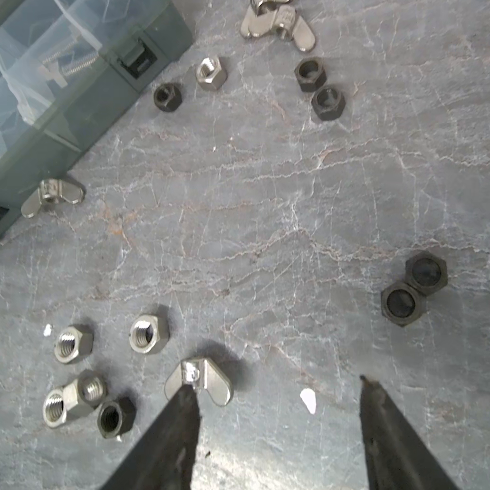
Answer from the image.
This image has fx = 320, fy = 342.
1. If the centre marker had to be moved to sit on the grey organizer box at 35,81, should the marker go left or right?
left
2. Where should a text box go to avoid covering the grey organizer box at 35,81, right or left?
right
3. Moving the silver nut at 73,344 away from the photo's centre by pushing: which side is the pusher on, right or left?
right
